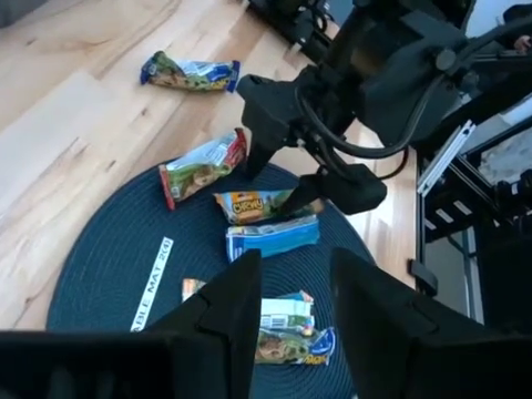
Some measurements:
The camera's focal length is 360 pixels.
Operator: quick check: the white label strip at [166, 245] left or right of the tool tip
a) right b) left
Robot: b) left
Operator: Forward gap along the approach axis between gripper tips and the white label strip at [166, 245]?
a) 11.1 cm b) 19.4 cm
Robot: b) 19.4 cm
